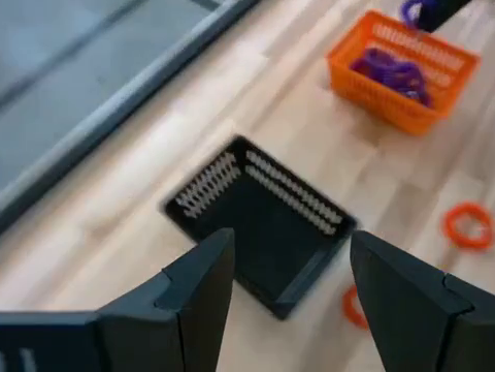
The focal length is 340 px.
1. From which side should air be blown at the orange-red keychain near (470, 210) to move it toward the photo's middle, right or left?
Right
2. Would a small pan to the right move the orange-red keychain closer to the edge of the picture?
No
